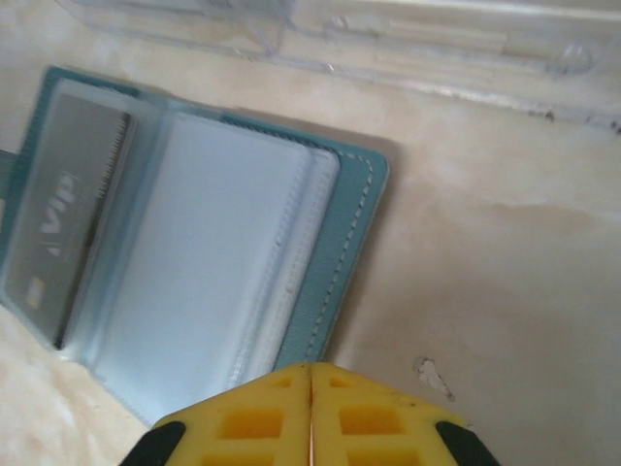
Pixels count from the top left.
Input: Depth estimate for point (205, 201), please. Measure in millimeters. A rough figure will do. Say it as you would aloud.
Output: One hundred fifteen millimetres
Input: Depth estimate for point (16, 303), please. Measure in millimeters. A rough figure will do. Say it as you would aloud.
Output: One hundred fifty-four millimetres
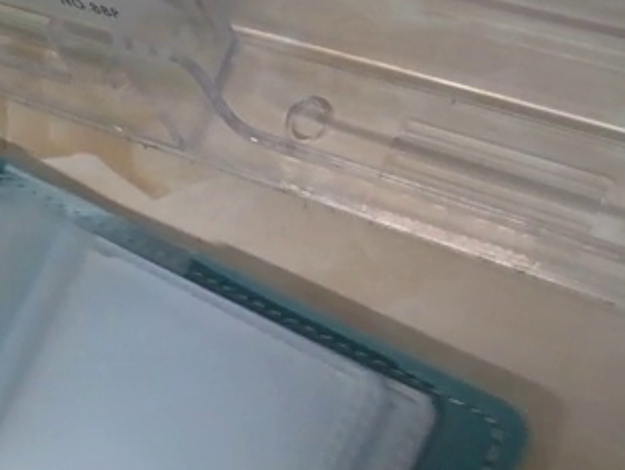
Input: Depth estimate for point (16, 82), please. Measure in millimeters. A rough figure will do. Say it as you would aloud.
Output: One hundred forty-nine millimetres
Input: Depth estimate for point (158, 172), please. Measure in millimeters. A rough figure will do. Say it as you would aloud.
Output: One hundred thirty-six millimetres
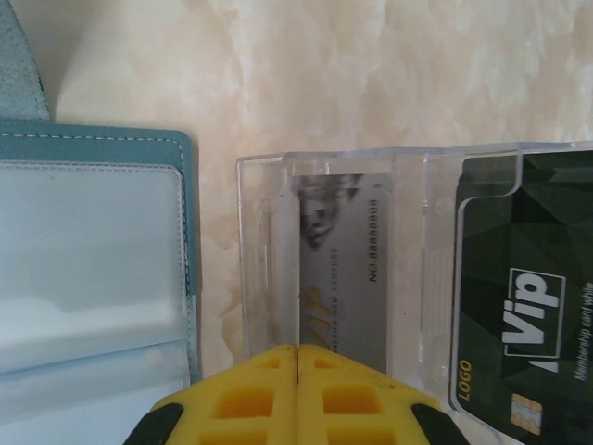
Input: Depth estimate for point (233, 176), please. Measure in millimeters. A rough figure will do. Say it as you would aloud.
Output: One hundred thirty-eight millimetres
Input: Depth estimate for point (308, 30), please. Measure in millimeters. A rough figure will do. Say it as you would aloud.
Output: One hundred forty-five millimetres
